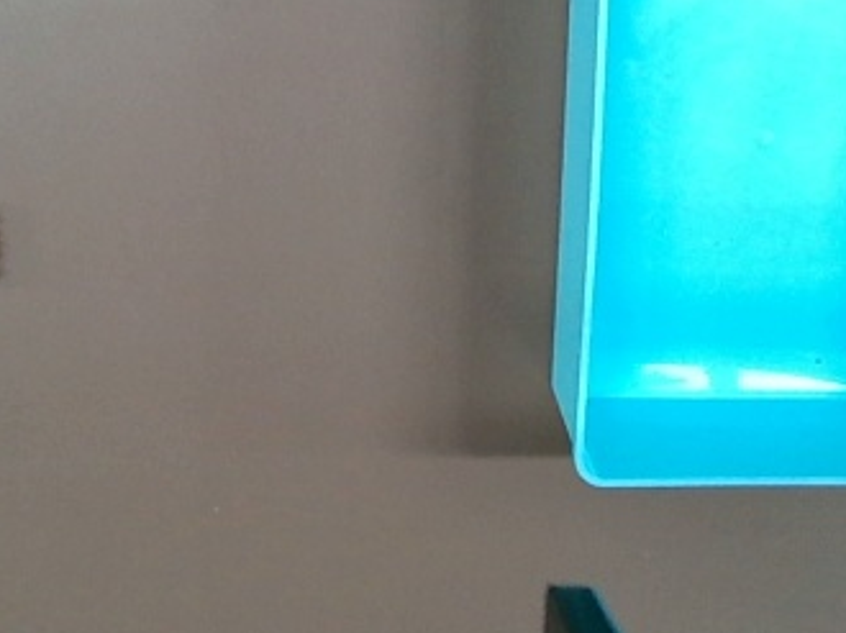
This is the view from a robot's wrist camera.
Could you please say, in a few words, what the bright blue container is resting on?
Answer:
A plain grey-brown surface
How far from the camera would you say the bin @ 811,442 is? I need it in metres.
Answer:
Around 0.516 meters
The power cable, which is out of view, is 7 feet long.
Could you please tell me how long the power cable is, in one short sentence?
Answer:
The power cable is 7 feet long.
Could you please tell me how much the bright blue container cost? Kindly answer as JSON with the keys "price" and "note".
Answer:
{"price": null, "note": "The price can't be told from the photo."}
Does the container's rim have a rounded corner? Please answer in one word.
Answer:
Yes
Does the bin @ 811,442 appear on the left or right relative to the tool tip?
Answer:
Right
